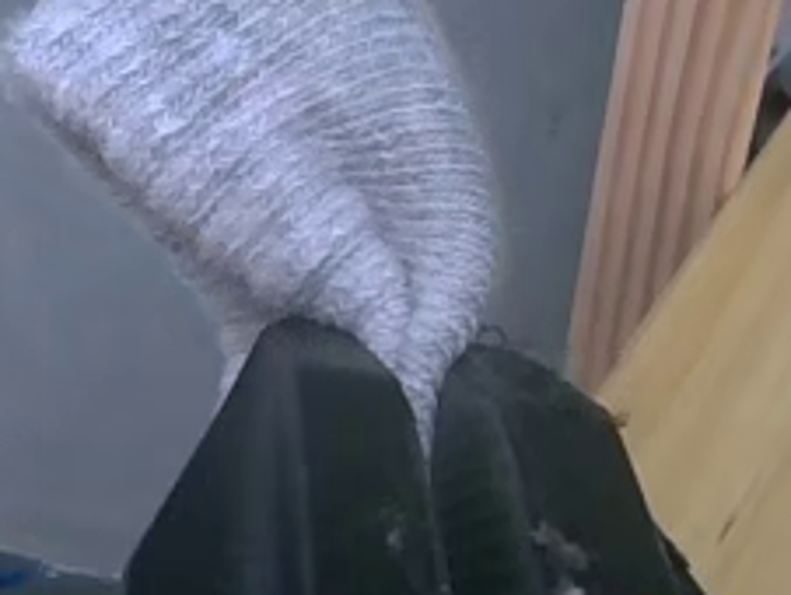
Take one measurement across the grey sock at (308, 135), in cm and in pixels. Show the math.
Real size ~ 2.6 cm
Opposite edges: (168, 250), (436, 31)
Size in the image = sqrt((436 - 168)**2 + (250 - 31)**2) = 346 px
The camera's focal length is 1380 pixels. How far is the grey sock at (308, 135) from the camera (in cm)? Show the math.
Depth = focal length * real size / size in the image = 1380 * 2.6 / 346 = 10.4 cm
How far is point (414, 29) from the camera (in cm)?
10.1
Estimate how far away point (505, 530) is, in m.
0.071
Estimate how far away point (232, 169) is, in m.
0.095
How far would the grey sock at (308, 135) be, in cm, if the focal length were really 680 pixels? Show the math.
Depth = focal length * real size / size in the image = 680 * 2.6 / 346 = 5.1 cm
